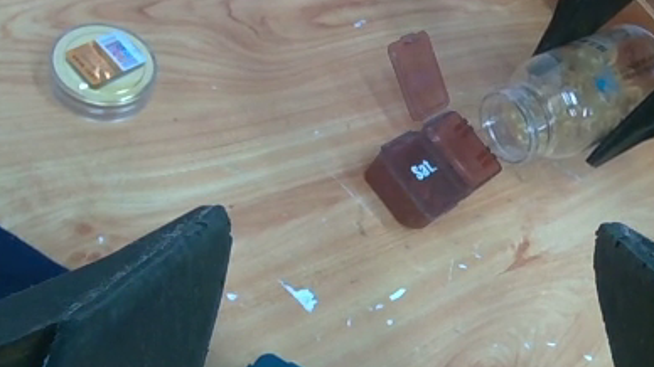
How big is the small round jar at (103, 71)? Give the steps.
True size ≈ 3.8 cm
Opposite edges: (103, 26), (103, 118)
Size in pixels = 118 − 26 = 92 px
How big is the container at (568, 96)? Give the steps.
True size ≈ 9.7 cm
Opposite edges: (497, 157), (646, 31)
Size in pixels = √((646 − 497)² + (157 − 31)²) = 195 px
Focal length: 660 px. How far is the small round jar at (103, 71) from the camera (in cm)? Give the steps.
Distance from the camera = focal length × true size / size in pixels = 660 × 3.8 / 92 = 27.3 cm
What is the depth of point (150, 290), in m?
0.107
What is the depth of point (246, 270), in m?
0.256
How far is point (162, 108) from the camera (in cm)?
27.5
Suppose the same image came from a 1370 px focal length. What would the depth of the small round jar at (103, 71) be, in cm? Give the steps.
Distance from the camera = focal length × true size / size in pixels = 1370 × 3.8 / 92 = 56.6 cm
